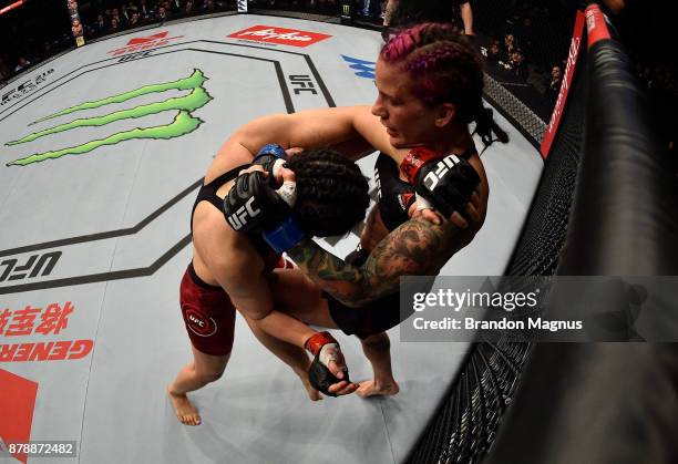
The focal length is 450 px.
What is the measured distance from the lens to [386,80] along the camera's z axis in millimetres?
1285

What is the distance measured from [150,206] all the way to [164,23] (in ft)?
24.7

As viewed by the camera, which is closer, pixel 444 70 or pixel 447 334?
pixel 444 70

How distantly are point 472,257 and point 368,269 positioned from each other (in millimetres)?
1701

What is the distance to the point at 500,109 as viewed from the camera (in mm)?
4652

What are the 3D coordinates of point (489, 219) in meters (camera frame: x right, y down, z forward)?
(1.02, -0.08, 3.07)

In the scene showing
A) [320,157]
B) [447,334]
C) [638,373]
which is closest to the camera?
[638,373]

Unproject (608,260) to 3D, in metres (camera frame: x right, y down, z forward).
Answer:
(0.41, 0.04, 0.68)

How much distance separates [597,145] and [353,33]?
7060mm

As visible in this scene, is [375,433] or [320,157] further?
[375,433]

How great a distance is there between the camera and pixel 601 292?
2.11 ft

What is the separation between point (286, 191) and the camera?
3.55 feet

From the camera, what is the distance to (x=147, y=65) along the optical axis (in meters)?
6.54

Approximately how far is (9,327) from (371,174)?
261 centimetres

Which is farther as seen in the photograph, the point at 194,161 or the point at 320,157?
the point at 194,161

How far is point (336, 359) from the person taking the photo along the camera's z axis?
132cm

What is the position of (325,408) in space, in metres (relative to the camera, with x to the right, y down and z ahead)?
(-0.06, 0.79, 2.03)

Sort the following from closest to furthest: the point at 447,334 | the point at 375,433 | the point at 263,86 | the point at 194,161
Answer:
the point at 375,433
the point at 447,334
the point at 194,161
the point at 263,86

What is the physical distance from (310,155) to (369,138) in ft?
1.69

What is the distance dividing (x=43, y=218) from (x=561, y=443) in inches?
159

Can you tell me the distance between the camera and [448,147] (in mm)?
1354

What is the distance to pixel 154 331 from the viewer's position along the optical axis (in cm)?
245

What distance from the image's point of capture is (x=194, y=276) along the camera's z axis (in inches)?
64.4
